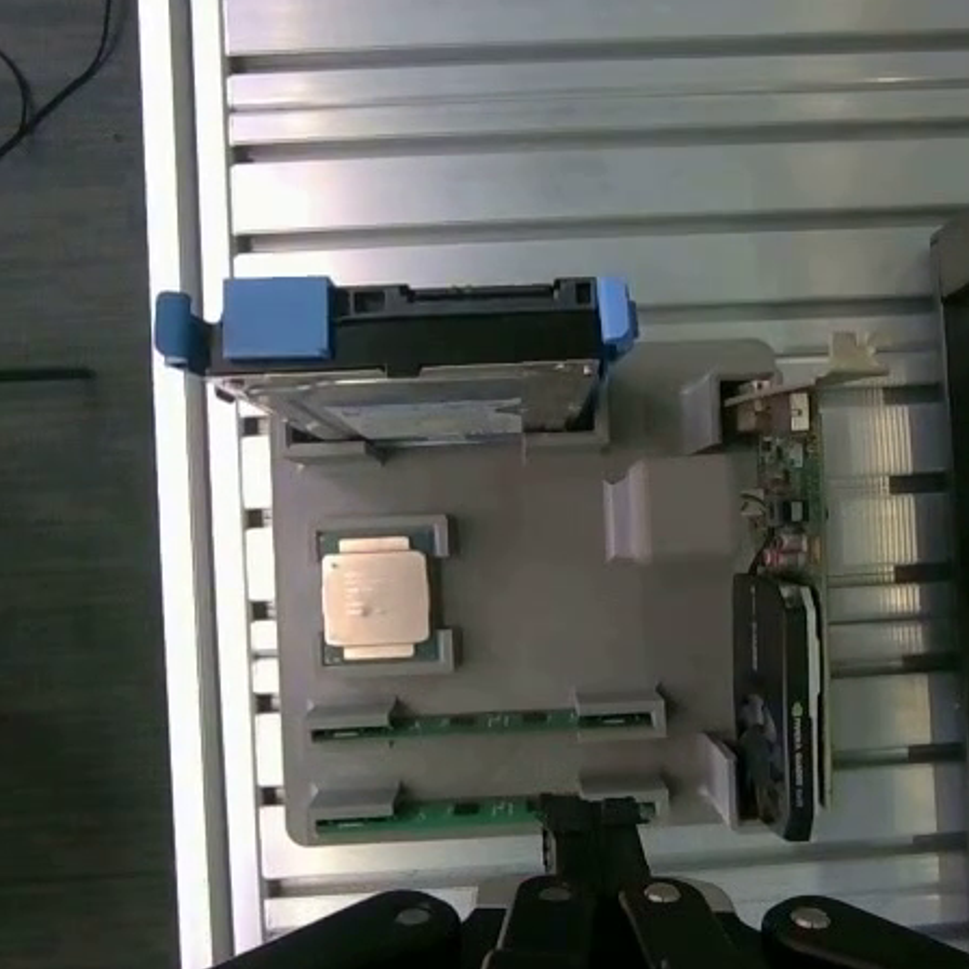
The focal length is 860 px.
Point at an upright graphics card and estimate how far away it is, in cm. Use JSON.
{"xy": [781, 634], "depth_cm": 29.2}
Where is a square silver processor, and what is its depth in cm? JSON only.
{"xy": [375, 593], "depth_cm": 34.6}
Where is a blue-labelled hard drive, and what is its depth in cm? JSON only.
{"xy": [399, 351], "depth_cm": 21.5}
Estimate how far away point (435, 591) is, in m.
0.359
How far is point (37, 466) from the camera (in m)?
1.207
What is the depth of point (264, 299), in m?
0.210
